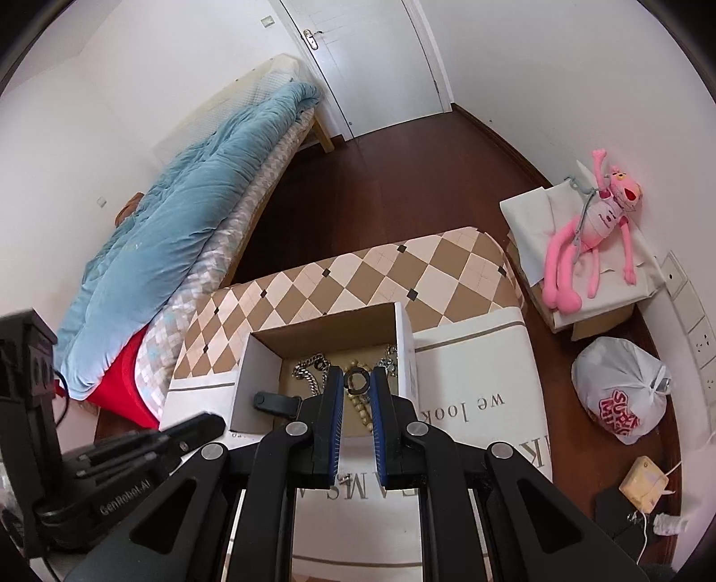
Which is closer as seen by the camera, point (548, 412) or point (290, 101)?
point (548, 412)

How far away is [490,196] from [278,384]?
1.15 metres

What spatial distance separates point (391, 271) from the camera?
37.6 centimetres

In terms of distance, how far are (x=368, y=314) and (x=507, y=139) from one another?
1.43 metres

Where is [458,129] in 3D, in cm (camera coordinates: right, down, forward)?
(71.2, -120.2, 152.7)

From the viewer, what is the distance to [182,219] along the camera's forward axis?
1.872ft

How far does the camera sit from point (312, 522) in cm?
21.7

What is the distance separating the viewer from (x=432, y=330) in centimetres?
30.2

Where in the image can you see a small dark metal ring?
(357, 379)

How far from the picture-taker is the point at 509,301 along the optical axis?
282mm

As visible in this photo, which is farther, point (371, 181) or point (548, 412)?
point (371, 181)

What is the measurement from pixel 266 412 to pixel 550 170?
119.7 centimetres

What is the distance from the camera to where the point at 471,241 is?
35.1 centimetres

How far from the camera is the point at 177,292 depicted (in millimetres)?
572

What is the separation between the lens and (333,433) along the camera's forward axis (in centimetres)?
7.9

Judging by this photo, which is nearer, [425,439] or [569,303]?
[425,439]

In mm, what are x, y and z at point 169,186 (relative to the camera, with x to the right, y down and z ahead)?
(-1237, -784, 1409)

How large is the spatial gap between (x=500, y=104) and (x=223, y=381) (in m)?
1.55
